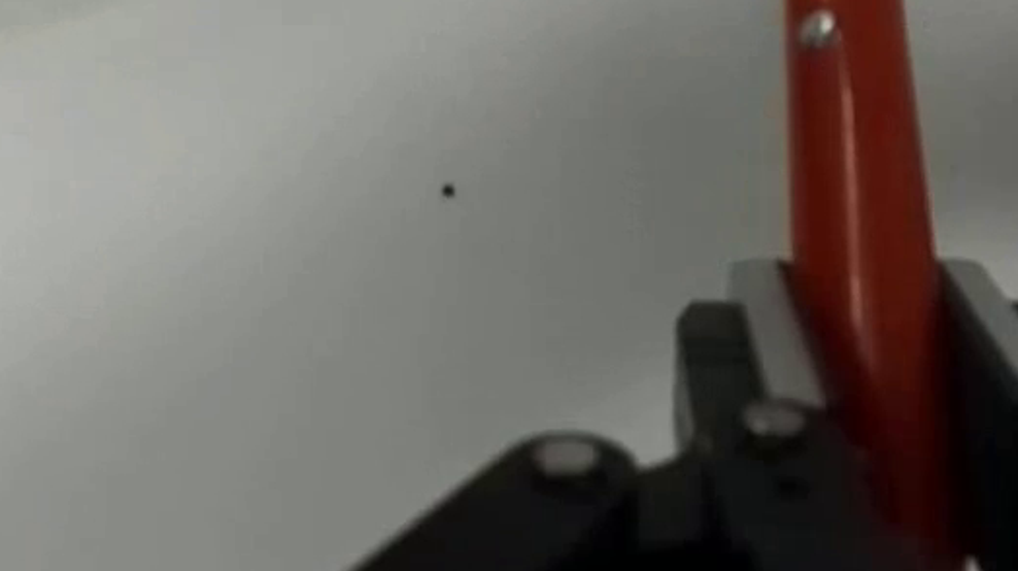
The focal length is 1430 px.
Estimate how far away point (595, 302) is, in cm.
22.4
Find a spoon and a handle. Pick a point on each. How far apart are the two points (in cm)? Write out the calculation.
Spoon: pixel (855, 144), depth ≈ 16.0 cm
Handle: pixel (865, 251), depth ≈ 15.5 cm
Difference across the image ≈ 1.2 cm
Depth difference = 16.0 - 15.5 = 0.5 cm
Total distance = sqrt(difference across the image^2 + depth difference^2) = sqrt(1.2^2 + 0.5^2) = 1.3 cm
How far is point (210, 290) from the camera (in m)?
0.24
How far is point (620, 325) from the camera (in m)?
0.22
